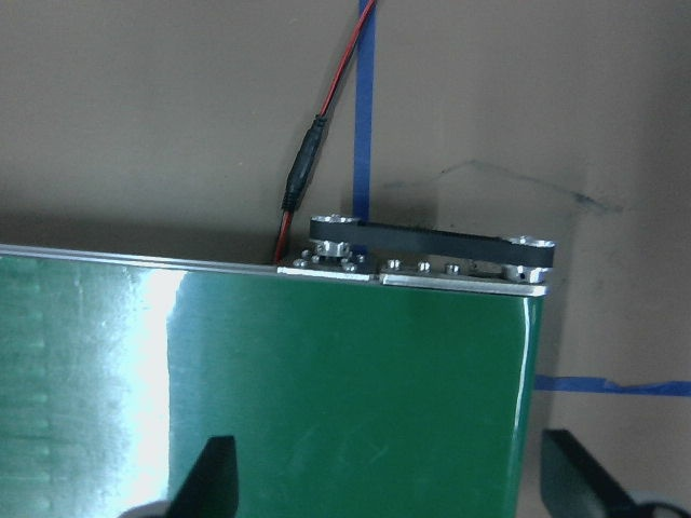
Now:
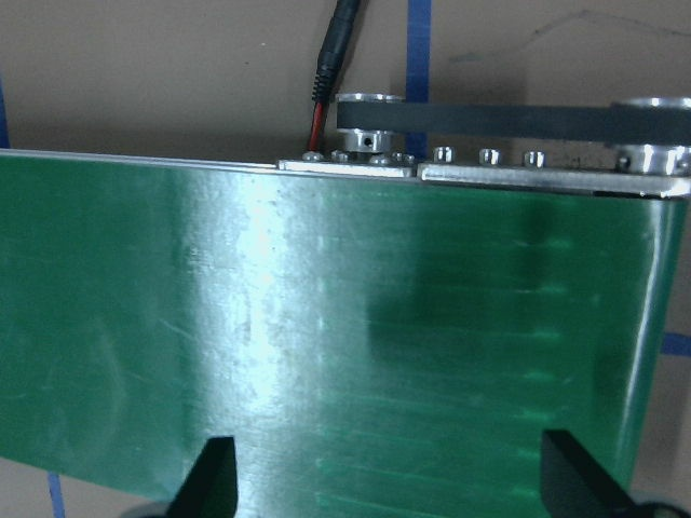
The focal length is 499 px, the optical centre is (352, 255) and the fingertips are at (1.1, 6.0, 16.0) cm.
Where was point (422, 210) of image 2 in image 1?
[382, 305]
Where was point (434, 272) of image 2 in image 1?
[391, 348]
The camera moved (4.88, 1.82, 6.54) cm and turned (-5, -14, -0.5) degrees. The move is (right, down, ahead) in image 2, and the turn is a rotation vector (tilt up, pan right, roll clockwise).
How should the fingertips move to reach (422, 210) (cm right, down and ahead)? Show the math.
Match in image 1: (382, 305)
Lens distortion: small
Corrected for the turn = (382, 305) rotated by (5, 14, 0.5) degrees = (508, 263)
Parallax in x = 508 - 422 = 86 px
Pixels from centre = 508 - 352 = 156 px
Depth = (focal length * move right - pixels from centre * move ahead) / parallax = (499 * 4.88 - 156 * 6.54) / 86 = (2435.12 - 1020.24) / 86 = 1414.88 / 86 = 16.5 cm
Right of the camera = (x - centre x) * depth / focal length = (422 - 352) * 16.5 / 499 = 2.3 cm
Down from the camera = (y - centre y) * depth / focal length = (210 - 255) * 16.5 / 499 = -1.5 cm
Offset = (right, down, depth) - fingertips = (2.3, -1.5, 16.5) - (1.1, 6.0, 16.0) = (1.2, -7.5, 0.5) cm
Between the fingers? no
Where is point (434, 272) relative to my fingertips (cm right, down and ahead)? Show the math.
Match in image 1: (391, 348)
Lens distortion: small
Corrected for the turn = (391, 348) rotated by (5, 14, 0.5) degrees = (517, 308)
Parallax in x = 517 - 434 = 83 px
Pixels from centre = 517 - 352 = 165 px
Depth = (focal length * move right - pixels from centre * move ahead) / parallax = (499 * 4.88 - 165 * 6.54) / 83 = (2435.12 - 1079.1) / 83 = 1356.02 / 83 = 16.3 cm
Right of the camera = (x - centre x) * depth / focal length = (434 - 352) * 16.3 / 499 = 2.7 cm
Down from the camera = (y - centre y) * depth / focal length = (272 - 255) * 16.3 / 499 = 0.6 cm
Offset = (right, down, depth) - fingertips = (2.7, 0.6, 16.3) - (1.1, 6.0, 16.0) = (1.6, -5.4, 0.3) cm
Between the fingers? no
